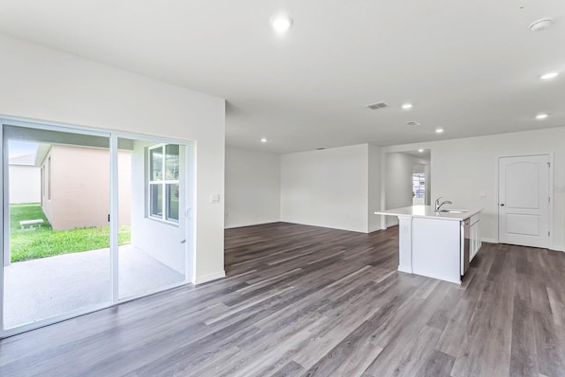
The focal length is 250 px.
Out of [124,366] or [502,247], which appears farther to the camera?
[502,247]

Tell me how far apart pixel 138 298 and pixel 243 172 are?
6074 mm

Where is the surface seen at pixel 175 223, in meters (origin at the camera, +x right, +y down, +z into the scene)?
(-1.59, 0.51, 3.77)

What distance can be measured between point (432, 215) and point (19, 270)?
206 inches

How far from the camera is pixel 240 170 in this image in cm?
879

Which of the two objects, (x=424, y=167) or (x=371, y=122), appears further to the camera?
(x=424, y=167)

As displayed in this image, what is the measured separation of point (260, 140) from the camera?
7204mm

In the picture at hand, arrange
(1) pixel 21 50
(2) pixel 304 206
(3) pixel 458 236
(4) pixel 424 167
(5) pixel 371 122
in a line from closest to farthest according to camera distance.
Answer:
(1) pixel 21 50
(3) pixel 458 236
(5) pixel 371 122
(2) pixel 304 206
(4) pixel 424 167

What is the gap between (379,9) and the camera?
6.23ft

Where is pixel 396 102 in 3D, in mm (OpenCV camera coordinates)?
(1770, -1334, 3941)

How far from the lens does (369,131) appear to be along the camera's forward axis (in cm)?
593

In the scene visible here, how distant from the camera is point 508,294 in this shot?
324cm

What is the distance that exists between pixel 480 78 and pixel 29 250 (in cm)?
537

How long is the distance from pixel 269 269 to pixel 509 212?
5.94 m

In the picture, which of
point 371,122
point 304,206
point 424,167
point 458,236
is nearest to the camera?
point 458,236

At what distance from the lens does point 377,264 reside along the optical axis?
4489 millimetres

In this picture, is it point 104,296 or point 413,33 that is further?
point 104,296

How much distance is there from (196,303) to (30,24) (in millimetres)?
3049

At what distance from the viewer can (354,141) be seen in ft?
23.8

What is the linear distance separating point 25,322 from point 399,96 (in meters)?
5.08

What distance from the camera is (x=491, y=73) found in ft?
9.55

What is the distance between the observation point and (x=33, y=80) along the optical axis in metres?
2.40

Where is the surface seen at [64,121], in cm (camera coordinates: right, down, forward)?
(-219, -67, 256)
